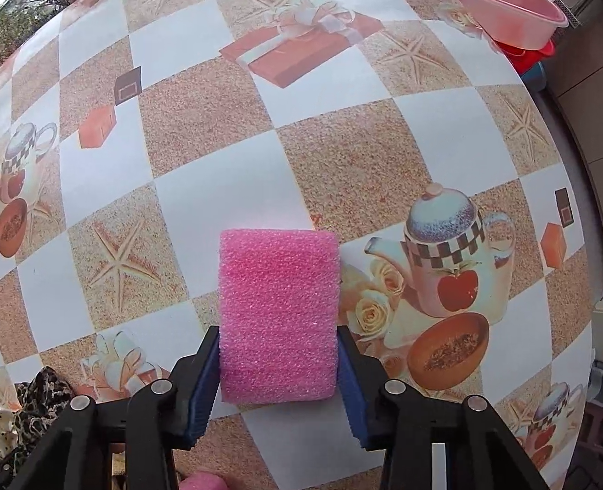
**Question:** What is the range offset of the spot at pixel x=260, y=98 behind the spot at pixel x=222, y=345? Round it.
**Answer:** ~2 centimeters

**Question:** Find the distance between the spot at pixel x=165, y=232 and the spot at pixel x=228, y=487. Round it.
**Answer:** ~14 centimeters

**Question:** Depth check: which is nearer the camera, the spot at pixel x=228, y=487 or the spot at pixel x=358, y=400?
**Answer:** the spot at pixel x=358, y=400

**Question:** depth from camera for the spot at pixel x=470, y=237
Round it.
**Answer:** ~12 centimeters

**Question:** Is it more than 5 centimeters from the camera to the spot at pixel x=41, y=202? True or false?
**Answer:** true

**Question:** I want to know how far the spot at pixel x=165, y=232 is from the camera. Round it.
**Answer:** ~12 centimeters

**Question:** Can you estimate how far the spot at pixel x=358, y=400 is from the spot at pixel x=470, y=237? Round it.
**Answer:** ~9 centimeters

